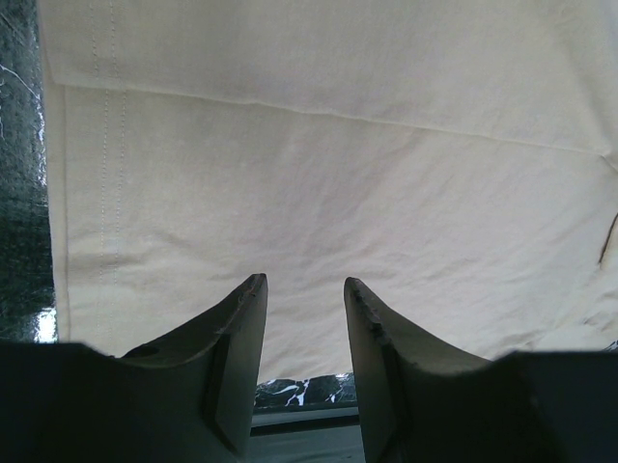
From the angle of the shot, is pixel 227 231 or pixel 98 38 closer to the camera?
pixel 98 38

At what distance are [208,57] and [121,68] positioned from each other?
35 millimetres

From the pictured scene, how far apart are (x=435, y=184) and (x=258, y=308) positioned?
0.533ft

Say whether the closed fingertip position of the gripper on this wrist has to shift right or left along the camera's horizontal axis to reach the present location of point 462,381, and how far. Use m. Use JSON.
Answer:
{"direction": "right", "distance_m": 0.019}

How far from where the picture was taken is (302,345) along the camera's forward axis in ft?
0.957

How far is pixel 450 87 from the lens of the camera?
20.3cm

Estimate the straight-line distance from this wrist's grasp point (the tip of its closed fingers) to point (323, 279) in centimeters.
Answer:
10.8

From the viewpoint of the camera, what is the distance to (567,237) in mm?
322

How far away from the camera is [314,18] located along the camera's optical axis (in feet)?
0.537

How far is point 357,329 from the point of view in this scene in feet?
0.362

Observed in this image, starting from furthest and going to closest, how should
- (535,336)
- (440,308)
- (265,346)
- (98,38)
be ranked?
(535,336), (440,308), (265,346), (98,38)

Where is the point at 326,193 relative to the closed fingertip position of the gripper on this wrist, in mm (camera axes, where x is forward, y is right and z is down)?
(68, 11, -43)

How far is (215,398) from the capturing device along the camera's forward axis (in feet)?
0.231

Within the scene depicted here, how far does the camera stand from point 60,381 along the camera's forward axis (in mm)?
33

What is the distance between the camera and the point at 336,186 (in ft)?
0.712

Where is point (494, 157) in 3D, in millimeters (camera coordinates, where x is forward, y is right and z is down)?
(243, 120, -50)

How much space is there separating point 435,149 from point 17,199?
217 millimetres

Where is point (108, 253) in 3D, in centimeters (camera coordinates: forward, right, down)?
(19.6, -10.6, 1.0)

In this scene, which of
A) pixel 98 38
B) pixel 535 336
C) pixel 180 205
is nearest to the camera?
pixel 98 38

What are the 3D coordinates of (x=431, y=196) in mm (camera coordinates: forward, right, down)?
(244, 78, -25)

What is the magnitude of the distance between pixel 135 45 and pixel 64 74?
0.030 m

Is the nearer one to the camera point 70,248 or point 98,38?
point 98,38

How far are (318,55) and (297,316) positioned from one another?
0.173m

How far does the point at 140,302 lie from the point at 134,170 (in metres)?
0.085

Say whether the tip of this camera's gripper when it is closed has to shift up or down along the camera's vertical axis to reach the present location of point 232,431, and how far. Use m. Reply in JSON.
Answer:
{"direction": "down", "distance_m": 0.026}

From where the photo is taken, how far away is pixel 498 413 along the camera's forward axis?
3.6 cm

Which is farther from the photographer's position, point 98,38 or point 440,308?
point 440,308
